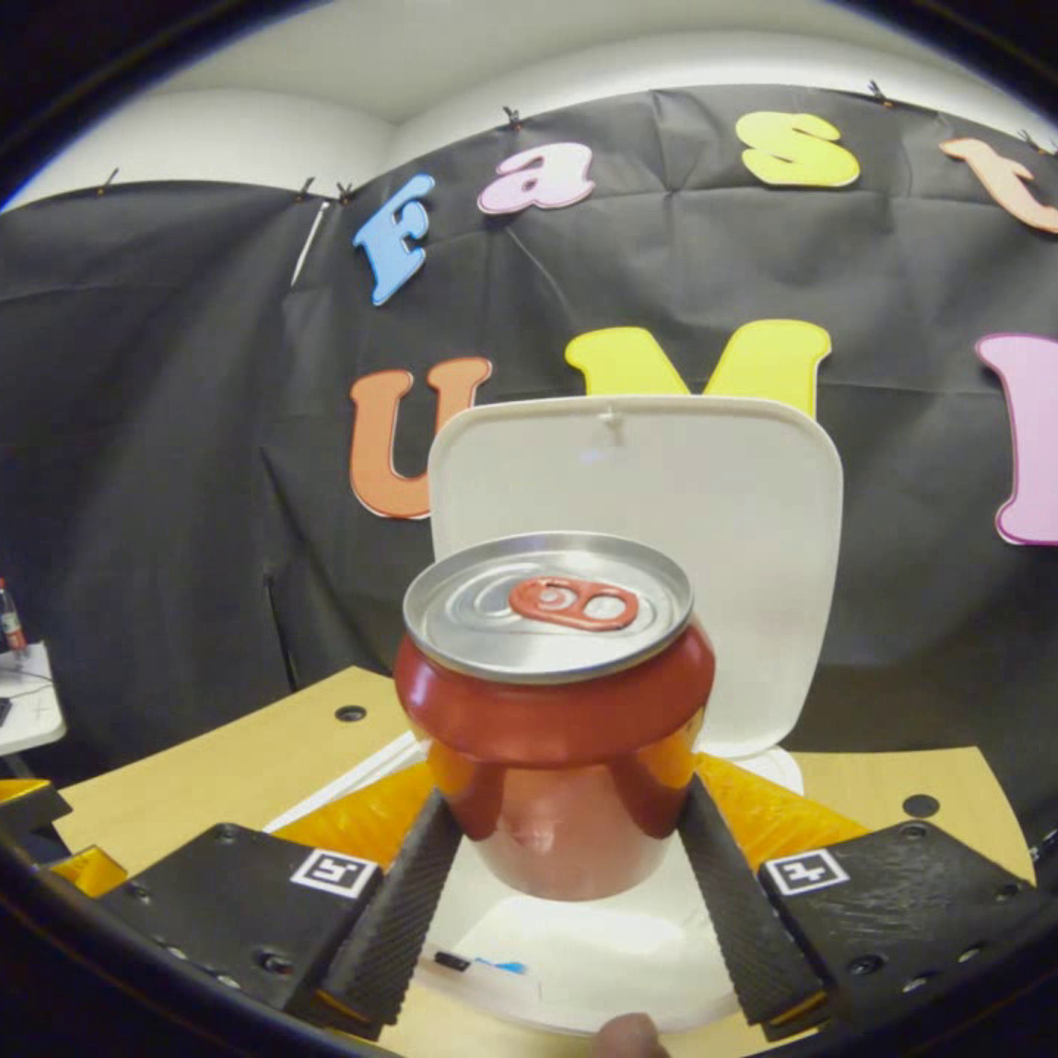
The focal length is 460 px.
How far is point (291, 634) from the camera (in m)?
0.917
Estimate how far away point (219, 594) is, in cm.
81.3
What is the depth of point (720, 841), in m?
0.081
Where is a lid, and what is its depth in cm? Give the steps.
Position in the image: (545, 607)
Opposite edges: (404, 607), (691, 607)
Size in pixels = 691 - 404 = 287 px
Actual size ≈ 5.6 cm
Depth = focal length · actual size / size in pixels = 460 · 5.6 / 287 = 9.0 cm
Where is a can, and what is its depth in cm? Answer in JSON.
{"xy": [551, 670], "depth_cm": 7.1}
